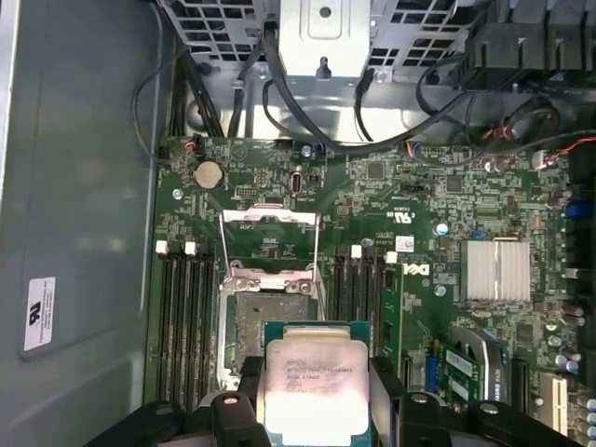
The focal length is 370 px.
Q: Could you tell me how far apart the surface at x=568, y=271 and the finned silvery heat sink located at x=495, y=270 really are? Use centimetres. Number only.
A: 5.7
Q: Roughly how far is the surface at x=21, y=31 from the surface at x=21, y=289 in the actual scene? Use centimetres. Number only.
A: 9.9
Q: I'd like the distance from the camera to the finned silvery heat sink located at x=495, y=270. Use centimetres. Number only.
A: 25.6
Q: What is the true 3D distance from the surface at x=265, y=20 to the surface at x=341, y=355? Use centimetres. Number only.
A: 20.4
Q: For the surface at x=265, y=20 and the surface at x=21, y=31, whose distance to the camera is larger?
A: surface at x=265, y=20
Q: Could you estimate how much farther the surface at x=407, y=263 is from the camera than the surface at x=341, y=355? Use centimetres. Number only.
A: 11.1
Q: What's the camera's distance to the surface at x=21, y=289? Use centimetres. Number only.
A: 14.9
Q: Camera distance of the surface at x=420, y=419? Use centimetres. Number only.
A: 9.8
